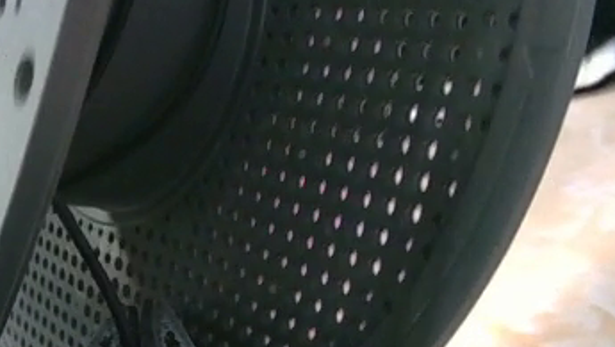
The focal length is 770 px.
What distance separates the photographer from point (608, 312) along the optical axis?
0.358 meters

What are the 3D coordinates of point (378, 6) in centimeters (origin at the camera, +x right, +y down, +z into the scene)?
(1.2, -3.1, 14.9)

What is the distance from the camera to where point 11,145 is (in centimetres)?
8.5

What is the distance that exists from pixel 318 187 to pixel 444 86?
0.095 feet

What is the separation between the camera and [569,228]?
0.402m

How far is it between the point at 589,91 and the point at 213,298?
35.8cm

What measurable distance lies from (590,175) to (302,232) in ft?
1.000

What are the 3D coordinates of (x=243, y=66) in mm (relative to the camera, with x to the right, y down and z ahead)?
(-14, -23, 166)

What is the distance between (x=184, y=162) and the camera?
0.167 meters

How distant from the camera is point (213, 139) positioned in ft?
0.545

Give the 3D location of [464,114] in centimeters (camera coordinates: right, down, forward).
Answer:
(2.5, -1.0, 13.5)

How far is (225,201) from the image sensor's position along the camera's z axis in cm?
16.0

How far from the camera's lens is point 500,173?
0.129 m

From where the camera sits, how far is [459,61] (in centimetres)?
13.7

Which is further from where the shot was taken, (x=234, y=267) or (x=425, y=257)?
(x=234, y=267)

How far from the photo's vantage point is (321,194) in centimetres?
14.8

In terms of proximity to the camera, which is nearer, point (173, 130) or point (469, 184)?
point (469, 184)

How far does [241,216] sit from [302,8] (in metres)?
0.044

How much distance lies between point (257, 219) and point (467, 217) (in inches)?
1.68

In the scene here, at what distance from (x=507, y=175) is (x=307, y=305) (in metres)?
0.042
